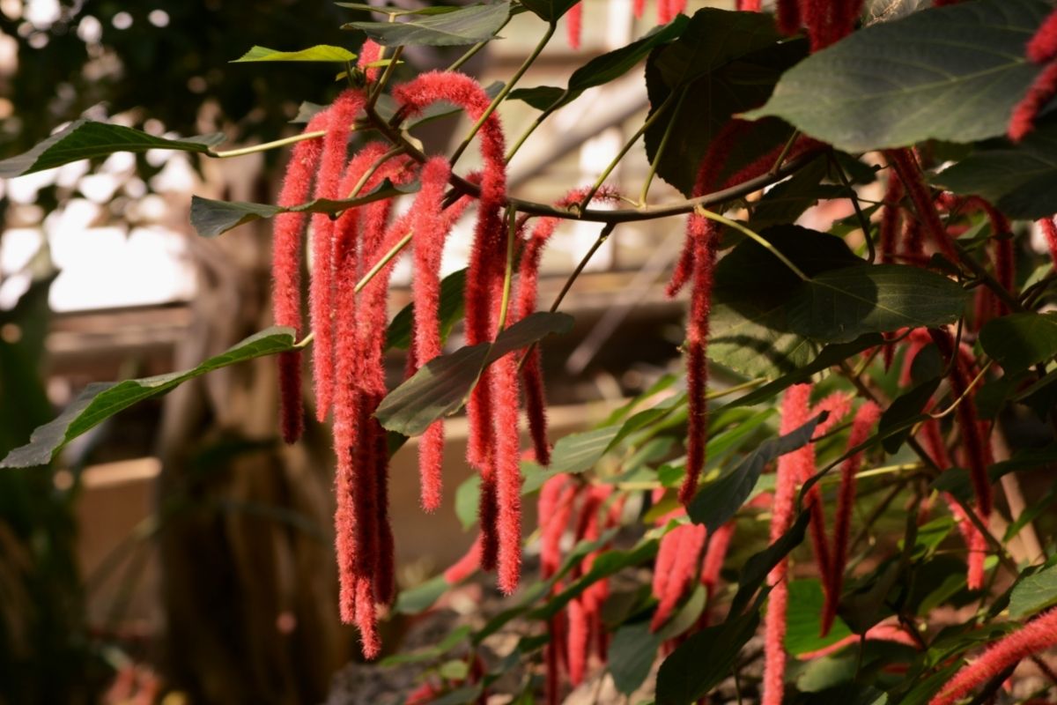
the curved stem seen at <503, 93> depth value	136 cm.
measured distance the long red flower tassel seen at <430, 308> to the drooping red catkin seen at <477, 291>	5 cm.
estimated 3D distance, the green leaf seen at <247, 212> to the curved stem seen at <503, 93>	20 cm.
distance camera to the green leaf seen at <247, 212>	131 cm.
